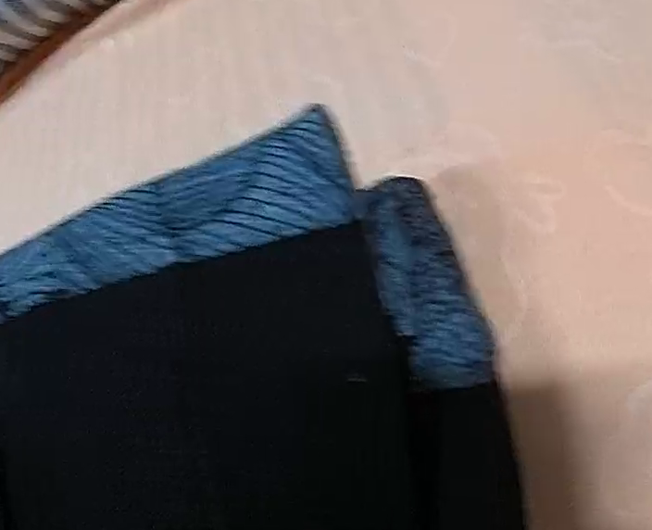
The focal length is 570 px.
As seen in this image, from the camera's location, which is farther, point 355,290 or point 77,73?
point 77,73

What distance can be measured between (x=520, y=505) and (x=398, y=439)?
0.037 m

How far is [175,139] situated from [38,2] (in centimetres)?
11.6

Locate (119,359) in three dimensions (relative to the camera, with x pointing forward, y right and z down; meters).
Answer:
(0.130, -0.050, 0.022)

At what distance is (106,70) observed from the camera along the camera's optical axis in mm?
277

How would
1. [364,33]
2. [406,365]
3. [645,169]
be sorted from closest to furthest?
[406,365] → [645,169] → [364,33]

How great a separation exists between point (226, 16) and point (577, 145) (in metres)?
0.170

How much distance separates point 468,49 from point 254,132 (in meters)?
0.093

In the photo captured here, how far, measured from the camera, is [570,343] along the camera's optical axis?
0.529ft

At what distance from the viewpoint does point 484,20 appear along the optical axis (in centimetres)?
21.3

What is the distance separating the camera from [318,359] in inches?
4.60

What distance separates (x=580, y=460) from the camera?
148 millimetres

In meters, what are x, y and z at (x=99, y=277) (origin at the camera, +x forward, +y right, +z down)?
(0.137, -0.057, 0.002)

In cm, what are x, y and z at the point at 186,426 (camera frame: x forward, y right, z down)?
(12.0, -3.1, 3.6)

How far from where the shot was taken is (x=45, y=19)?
0.267 m

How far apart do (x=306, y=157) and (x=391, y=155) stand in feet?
0.279

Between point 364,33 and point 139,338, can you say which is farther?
point 364,33

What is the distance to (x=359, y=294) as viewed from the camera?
0.393 feet

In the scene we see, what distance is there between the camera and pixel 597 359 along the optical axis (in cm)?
15.7

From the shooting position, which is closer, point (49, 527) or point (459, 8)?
point (49, 527)

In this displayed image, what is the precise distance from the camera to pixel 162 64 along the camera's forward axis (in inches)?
10.34

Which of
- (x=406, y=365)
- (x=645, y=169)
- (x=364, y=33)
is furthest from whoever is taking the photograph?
(x=364, y=33)

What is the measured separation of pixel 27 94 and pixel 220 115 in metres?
0.145
